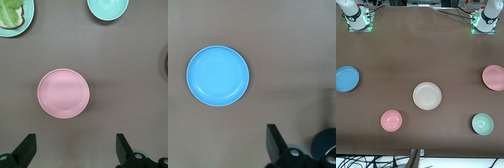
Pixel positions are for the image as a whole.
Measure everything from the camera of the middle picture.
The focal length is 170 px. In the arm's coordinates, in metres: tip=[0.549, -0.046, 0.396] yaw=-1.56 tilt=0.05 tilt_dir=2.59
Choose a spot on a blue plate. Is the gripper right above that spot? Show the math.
Blue plate: at (218, 76)
Where the gripper would land: (228, 64)
Gap right in the image ≈ -0.034 m
Gap up in the image ≈ -0.038 m
Image right, in the arm's axes = (cos(yaw), sin(yaw)) = (cos(-1.56), sin(-1.56)) = (0.011, -1.000)
Image up, in the arm's axes = (-sin(yaw), cos(yaw)) = (1.000, 0.011)
Move = gap right * image right + gap up * image up = -0.034 * (0.011, -1.000) + (-0.038) * (1.000, 0.011) = (-0.038, 0.034) m
New position = tip + move = (0.549, -0.046) + (-0.038, 0.034) = (0.511, -0.012) m
Length of the move = sqrt((-0.038)^2 + 0.034^2) = 0.051 m
Lined up (within 0.02 m)? 0.051 >= 0.02, so no
